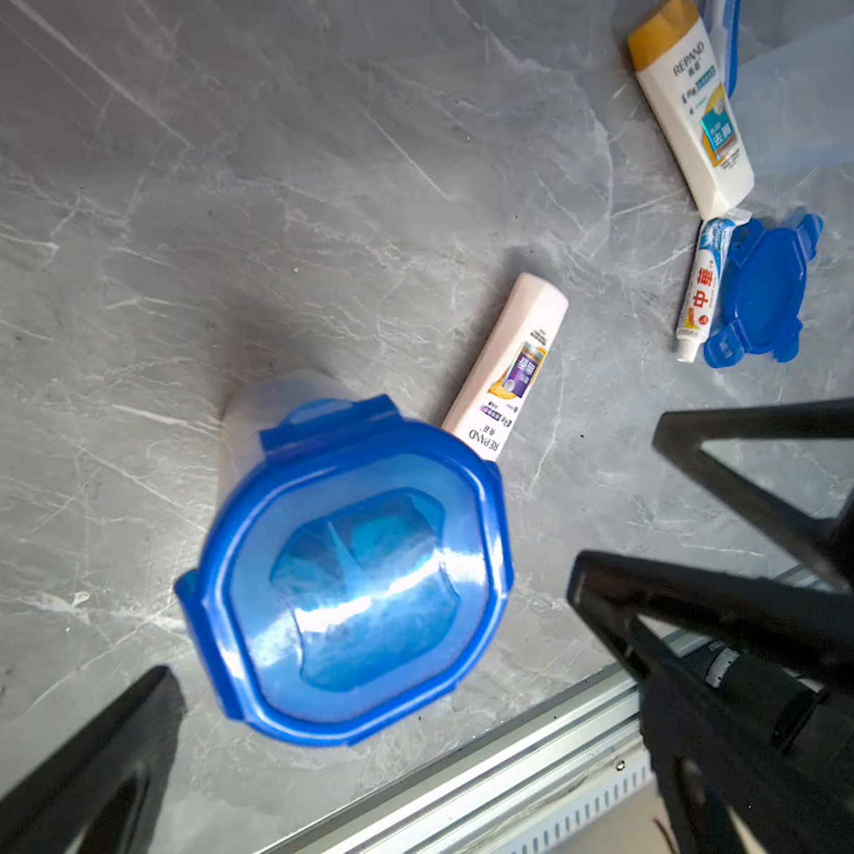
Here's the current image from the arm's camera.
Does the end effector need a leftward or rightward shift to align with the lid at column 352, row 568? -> Left
